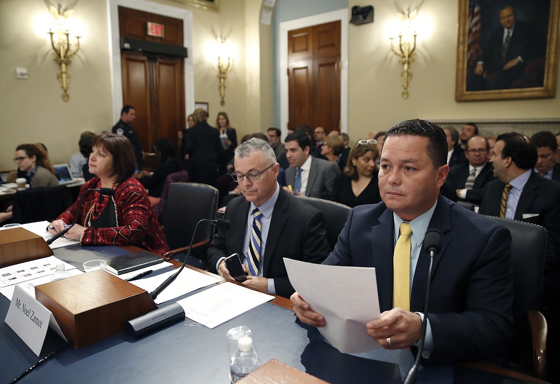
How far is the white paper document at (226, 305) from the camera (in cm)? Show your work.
Edges: (177, 302), (275, 297)
True span across the line of sight ≈ 34.3 cm
Span in pixels = √((275 - 177)² + (302 - 297)²) = 98 px
Focal length ≈ 430 px
Distance from the camera = focal length · true span / span in pixels = 430 · 34.3 / 98 = 150.5 cm
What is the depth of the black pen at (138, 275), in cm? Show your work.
Edges: (128, 281), (152, 270)
True span across the line of sight ≈ 11.2 cm
Span in pixels = √((152 - 128)² + (281 - 270)²) = 26 px
Distance from the camera = focal length · true span / span in pixels = 430 · 11.2 / 26 = 185.2 cm
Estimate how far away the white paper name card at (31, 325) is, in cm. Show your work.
Edges: (15, 286), (65, 339)
True span across the line of sight ≈ 21.8 cm
Span in pixels = √((65 - 15)² + (339 - 286)²) = 73 px
Distance from the camera = focal length · true span / span in pixels = 430 · 21.8 / 73 = 128.4 cm
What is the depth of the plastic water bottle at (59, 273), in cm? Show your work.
Edges: (50, 280), (70, 275)
True span across the line of sight ≈ 8.3 cm
Span in pixels = √((70 - 50)² + (280 - 275)²) = 21 px
Distance from the camera = focal length · true span / span in pixels = 430 · 8.3 / 21 = 170.0 cm
